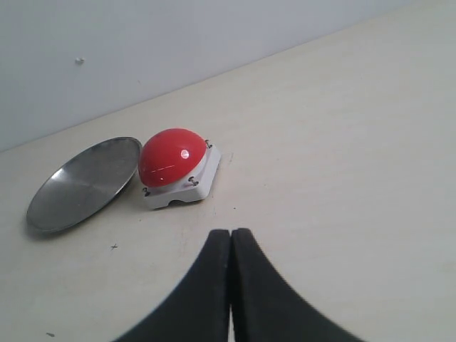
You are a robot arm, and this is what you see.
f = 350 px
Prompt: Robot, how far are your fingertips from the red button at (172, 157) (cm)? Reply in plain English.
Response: Measured from the fingertips, the red button at (172, 157) is 29.6cm away.

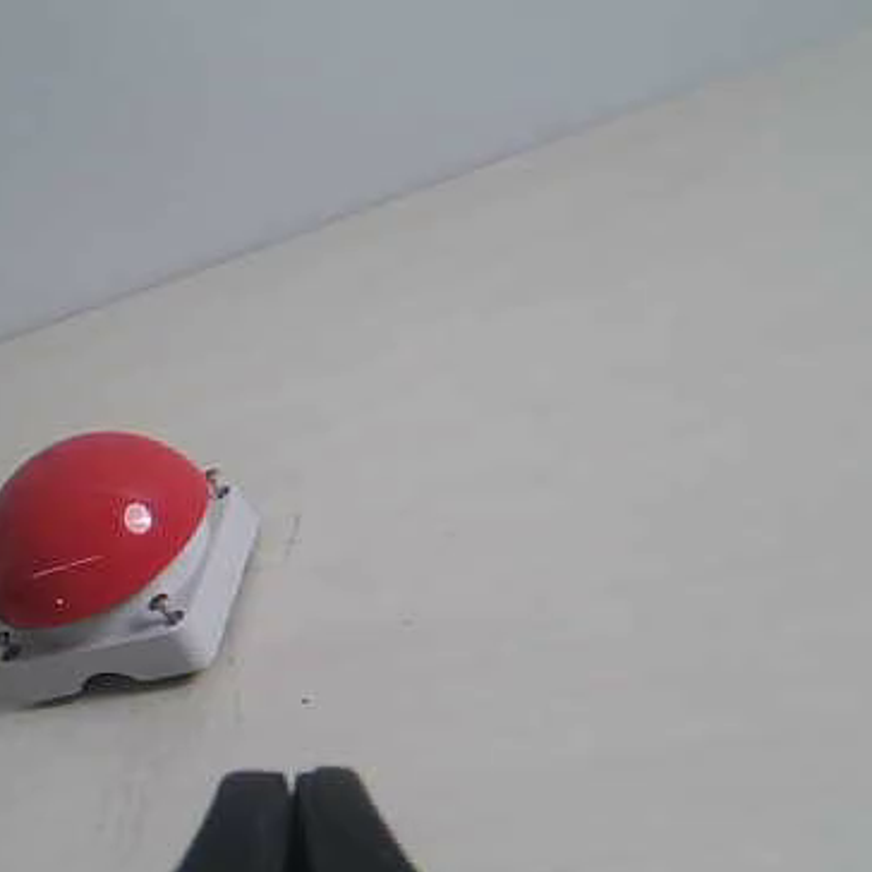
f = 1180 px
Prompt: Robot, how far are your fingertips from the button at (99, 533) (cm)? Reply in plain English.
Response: Measured from the fingertips, the button at (99, 533) is 29.6cm away.

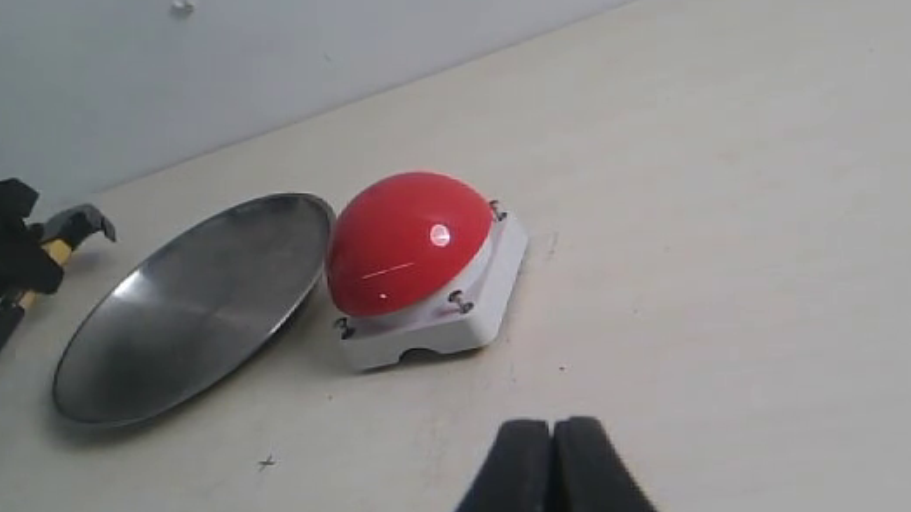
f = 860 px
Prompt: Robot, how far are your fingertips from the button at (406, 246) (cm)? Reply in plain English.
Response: Measured from the fingertips, the button at (406, 246) is 29.6cm away.

